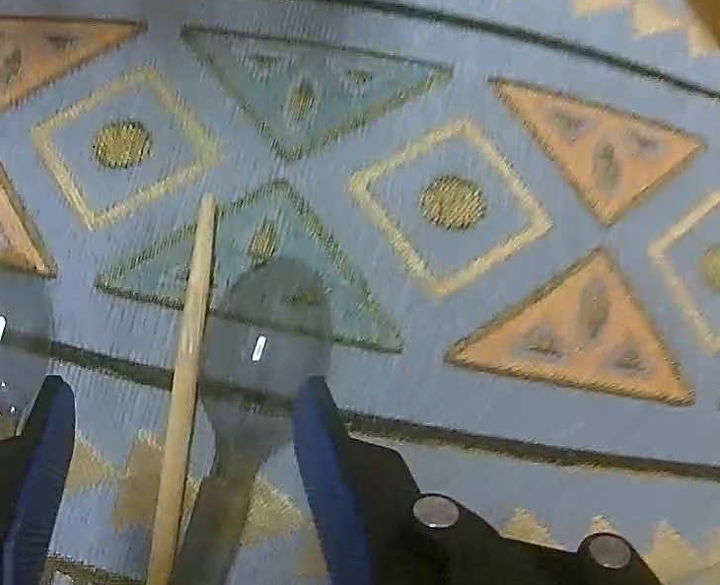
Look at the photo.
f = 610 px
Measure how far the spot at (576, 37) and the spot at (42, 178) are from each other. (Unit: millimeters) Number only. 190
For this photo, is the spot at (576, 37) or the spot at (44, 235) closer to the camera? spot at (44, 235)
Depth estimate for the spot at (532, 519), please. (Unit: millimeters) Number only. 165
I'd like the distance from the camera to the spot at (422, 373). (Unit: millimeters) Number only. 170
